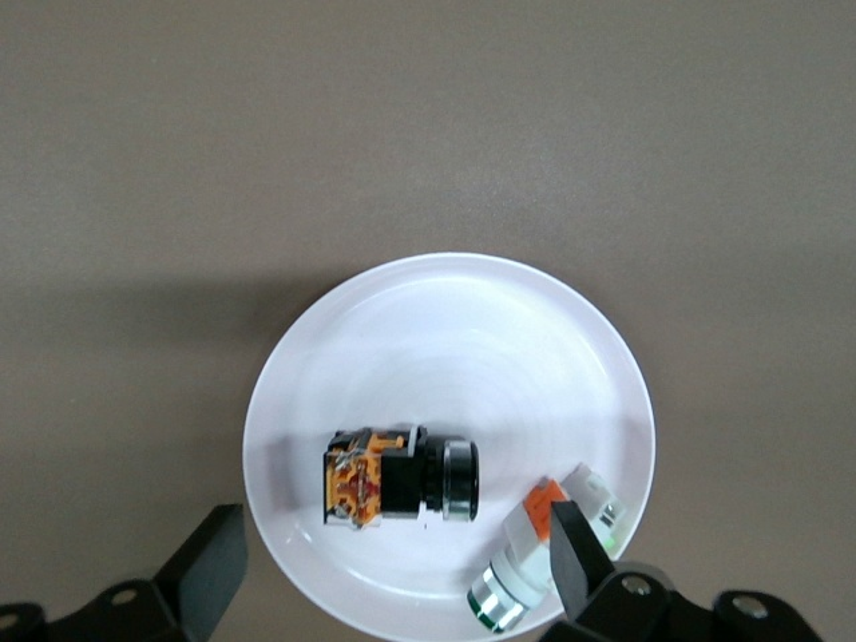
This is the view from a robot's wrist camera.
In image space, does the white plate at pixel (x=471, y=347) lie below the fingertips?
no
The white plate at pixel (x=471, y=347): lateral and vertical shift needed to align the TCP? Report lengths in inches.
right 1.2, up 1.6
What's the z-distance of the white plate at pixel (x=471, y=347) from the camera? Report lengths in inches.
9.4
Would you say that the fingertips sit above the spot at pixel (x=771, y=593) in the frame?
yes
